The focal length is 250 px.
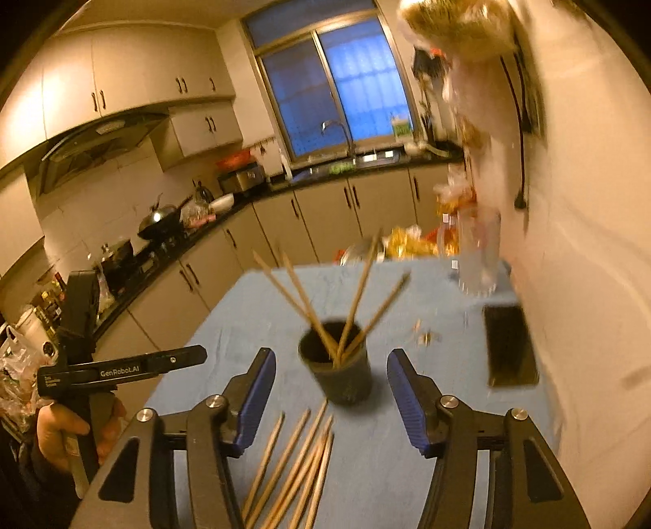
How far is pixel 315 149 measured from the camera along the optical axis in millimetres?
1934

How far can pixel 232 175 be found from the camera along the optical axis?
59.01 inches

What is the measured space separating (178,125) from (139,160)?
0.38 meters

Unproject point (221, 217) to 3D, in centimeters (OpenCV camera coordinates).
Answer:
(-66.9, -43.5, 139.8)

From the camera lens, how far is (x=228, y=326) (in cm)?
54.0

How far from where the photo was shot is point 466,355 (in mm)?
322

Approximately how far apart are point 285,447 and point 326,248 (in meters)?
1.54

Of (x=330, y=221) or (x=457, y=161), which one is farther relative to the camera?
(x=330, y=221)

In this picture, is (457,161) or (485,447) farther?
(457,161)

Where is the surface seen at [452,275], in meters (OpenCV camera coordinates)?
(0.254, -0.025, 0.477)

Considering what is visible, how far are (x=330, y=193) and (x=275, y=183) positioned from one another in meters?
0.55

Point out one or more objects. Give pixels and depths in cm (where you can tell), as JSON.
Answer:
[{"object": "dark phone", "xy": [509, 346], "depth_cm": 29.5}, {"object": "clear glass mug", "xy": [476, 252]}, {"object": "dark cup", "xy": [340, 372], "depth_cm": 26.8}]

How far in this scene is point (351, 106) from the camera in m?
1.63

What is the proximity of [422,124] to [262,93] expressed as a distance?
1.33m

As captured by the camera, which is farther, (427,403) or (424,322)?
(424,322)

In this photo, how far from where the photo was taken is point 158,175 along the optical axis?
1.40 metres

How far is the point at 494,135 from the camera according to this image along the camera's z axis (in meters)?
0.41

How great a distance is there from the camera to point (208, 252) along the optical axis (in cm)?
130.4
